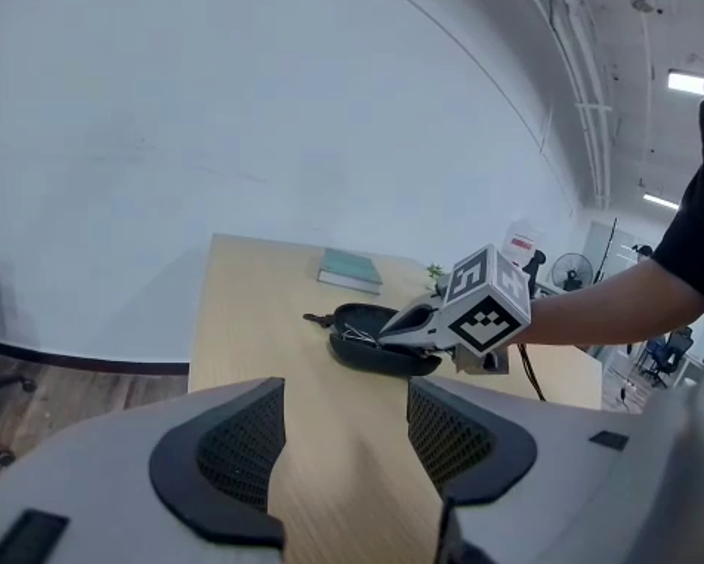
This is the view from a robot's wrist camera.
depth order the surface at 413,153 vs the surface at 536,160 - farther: surface at 536,160
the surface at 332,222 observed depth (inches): 39.8
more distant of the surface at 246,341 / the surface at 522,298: surface at 246,341
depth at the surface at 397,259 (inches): 44.4
